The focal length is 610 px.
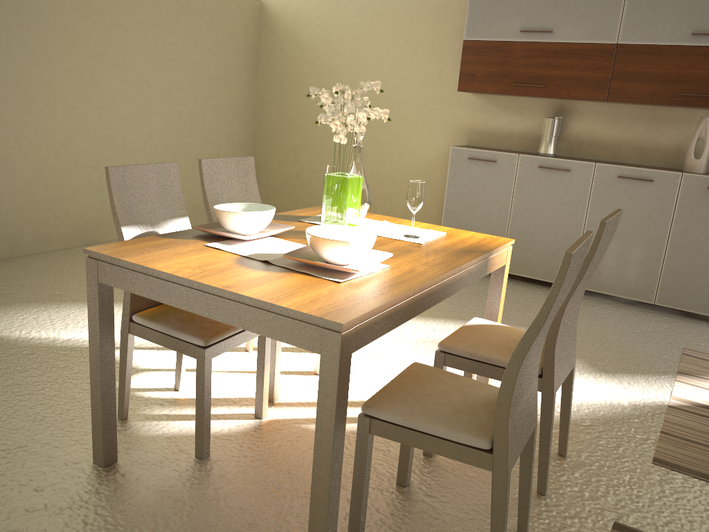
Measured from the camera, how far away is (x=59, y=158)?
4673mm

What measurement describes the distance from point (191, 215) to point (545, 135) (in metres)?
3.34

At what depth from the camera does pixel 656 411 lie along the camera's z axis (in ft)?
9.67

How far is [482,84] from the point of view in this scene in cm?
488

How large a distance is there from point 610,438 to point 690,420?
51 cm

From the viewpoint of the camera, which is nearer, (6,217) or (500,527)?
(500,527)

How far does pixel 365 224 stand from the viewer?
8.93ft

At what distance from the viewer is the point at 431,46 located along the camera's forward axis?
5392 millimetres

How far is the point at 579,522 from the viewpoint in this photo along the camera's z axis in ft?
6.85

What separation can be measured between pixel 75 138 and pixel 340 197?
10.8ft

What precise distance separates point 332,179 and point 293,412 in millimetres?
1027

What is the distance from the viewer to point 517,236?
16.3 feet

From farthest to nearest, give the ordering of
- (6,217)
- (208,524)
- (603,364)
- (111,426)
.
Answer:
(6,217) → (603,364) → (111,426) → (208,524)

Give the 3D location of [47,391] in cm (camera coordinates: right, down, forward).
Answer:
(-133, 54, 266)

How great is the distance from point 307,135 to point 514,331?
4251mm

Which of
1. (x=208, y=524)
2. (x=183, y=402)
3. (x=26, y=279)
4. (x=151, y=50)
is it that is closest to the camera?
(x=208, y=524)

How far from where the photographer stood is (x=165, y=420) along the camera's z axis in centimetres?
251

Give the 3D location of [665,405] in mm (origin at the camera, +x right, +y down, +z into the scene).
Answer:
(1526, 684, 3012)

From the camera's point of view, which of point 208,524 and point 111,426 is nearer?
point 208,524

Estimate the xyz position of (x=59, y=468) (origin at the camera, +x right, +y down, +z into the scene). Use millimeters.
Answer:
(-1032, 708, 2146)

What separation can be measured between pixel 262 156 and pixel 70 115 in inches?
87.8

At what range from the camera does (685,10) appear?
409 cm

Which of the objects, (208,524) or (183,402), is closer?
(208,524)
